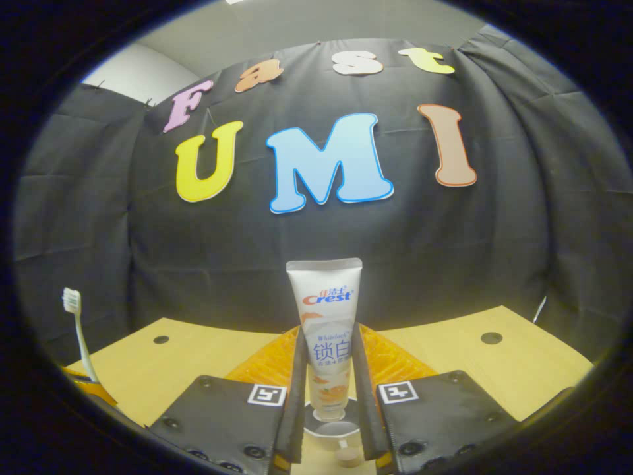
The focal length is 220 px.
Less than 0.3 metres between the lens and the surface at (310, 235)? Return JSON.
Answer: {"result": false}
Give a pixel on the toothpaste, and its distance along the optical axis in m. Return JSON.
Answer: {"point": [327, 329], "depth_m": 0.115}
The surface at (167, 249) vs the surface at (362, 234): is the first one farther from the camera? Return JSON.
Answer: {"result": true}
